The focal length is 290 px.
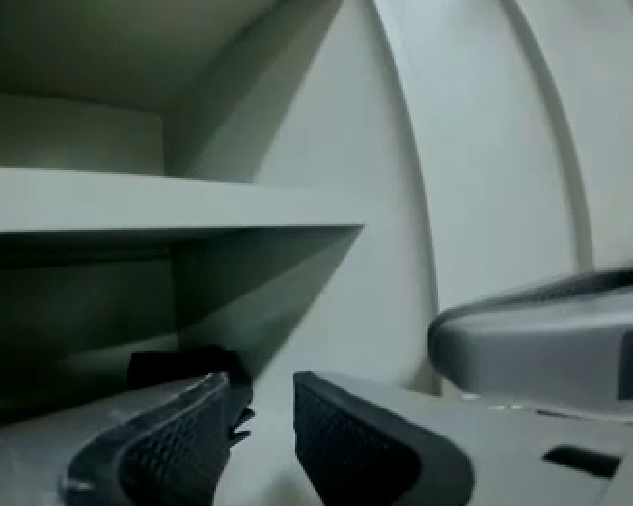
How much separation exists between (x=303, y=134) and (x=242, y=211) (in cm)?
15.4

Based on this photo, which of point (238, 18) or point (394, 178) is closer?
point (394, 178)

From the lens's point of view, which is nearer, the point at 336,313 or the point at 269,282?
the point at 336,313

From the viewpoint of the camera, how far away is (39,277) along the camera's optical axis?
0.282 meters

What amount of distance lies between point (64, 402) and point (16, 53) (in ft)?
1.550

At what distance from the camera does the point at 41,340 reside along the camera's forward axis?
278mm

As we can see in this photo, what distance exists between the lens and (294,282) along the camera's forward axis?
0.278m

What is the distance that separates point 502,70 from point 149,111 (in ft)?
1.610

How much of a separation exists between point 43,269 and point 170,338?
0.745ft

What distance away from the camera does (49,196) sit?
0.067 m

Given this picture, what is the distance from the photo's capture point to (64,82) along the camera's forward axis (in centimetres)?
26.6

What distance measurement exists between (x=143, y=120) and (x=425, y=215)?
1.531ft

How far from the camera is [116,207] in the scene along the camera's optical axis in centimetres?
8.6

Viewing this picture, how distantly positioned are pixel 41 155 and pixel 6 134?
6.0 cm

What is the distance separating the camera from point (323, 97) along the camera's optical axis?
0.237 meters

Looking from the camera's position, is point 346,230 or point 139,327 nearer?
point 346,230

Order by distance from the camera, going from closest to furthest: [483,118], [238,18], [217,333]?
[483,118]
[238,18]
[217,333]

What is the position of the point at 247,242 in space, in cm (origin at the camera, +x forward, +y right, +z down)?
(31.8, -7.6, -1.2)

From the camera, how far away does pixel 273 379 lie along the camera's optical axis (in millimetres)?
306

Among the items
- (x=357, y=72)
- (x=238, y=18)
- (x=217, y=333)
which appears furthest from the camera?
(x=217, y=333)

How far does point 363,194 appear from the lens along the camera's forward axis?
223mm

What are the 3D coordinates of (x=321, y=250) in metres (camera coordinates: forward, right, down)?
(0.254, 0.004, -0.002)

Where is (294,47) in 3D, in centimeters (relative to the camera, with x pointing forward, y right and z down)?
(25.0, -1.5, -20.3)
